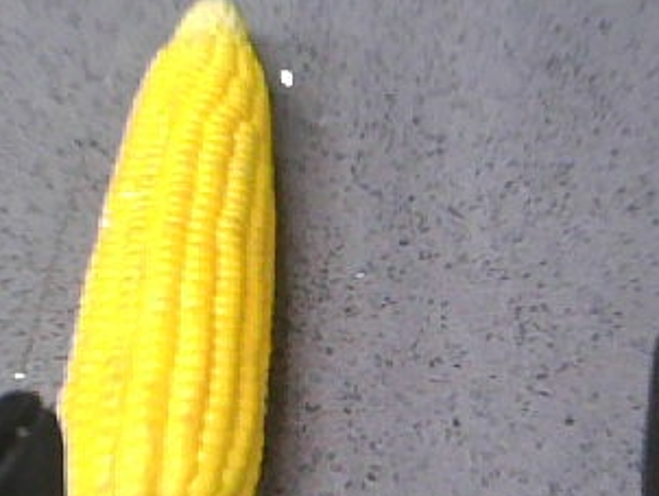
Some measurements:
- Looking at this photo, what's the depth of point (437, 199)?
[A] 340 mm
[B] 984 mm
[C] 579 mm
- [A] 340 mm
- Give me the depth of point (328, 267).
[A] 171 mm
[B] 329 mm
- [B] 329 mm
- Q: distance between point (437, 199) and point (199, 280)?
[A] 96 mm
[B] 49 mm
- [A] 96 mm
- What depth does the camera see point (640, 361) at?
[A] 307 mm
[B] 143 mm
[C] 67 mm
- [A] 307 mm
